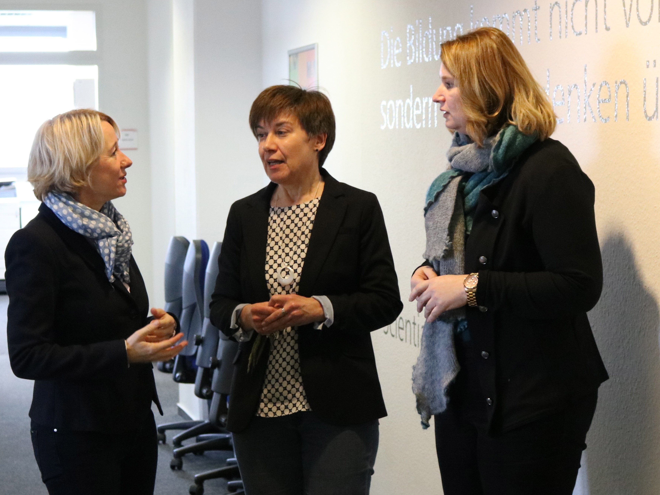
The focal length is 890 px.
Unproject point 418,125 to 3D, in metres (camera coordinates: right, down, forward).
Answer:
(0.32, -0.44, 3.18)

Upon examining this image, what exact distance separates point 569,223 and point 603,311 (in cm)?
51

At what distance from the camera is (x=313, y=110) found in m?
2.21

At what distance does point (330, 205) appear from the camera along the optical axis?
2.17 metres

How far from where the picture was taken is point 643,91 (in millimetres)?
1996

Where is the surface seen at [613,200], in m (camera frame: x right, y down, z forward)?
(0.69, -0.11, 2.14)

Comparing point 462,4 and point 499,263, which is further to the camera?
point 462,4

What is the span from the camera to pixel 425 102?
3118 mm

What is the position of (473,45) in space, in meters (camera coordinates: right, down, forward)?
(0.31, -0.44, 1.92)

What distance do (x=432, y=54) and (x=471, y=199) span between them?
48.2 inches

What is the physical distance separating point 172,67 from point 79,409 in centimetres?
494

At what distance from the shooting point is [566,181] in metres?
1.78

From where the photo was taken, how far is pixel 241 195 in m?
5.35

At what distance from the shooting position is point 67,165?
6.88 ft

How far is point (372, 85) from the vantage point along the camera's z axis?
3589mm

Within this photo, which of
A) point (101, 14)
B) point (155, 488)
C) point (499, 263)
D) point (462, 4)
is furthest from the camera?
point (101, 14)

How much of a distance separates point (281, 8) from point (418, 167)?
1943 mm

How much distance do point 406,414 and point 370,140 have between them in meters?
1.11

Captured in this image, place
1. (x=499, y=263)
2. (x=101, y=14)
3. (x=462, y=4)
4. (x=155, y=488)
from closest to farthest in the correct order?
(x=499, y=263)
(x=462, y=4)
(x=155, y=488)
(x=101, y=14)

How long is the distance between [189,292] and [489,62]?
2819mm

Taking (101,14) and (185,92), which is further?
(101,14)

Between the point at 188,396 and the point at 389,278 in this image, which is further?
the point at 188,396

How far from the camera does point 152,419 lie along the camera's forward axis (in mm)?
2242
